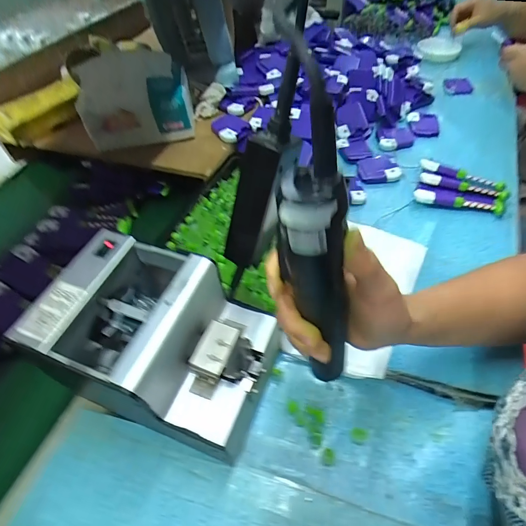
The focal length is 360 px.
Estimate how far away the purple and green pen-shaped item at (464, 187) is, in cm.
53.7
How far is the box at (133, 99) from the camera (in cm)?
58.2
